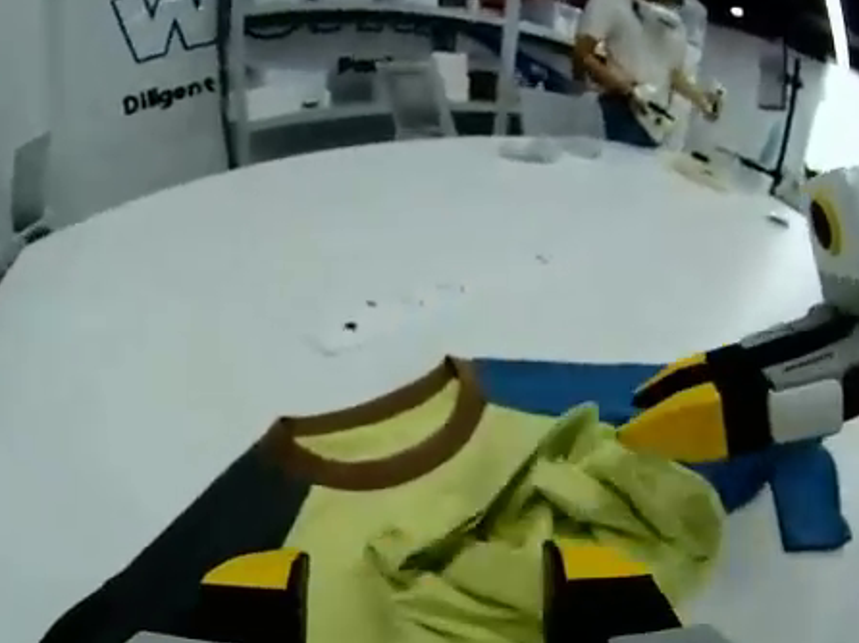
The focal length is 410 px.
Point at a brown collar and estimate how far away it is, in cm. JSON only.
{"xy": [411, 462], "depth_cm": 22.4}
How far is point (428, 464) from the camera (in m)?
0.224
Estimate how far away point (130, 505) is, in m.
0.187
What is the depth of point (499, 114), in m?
2.041
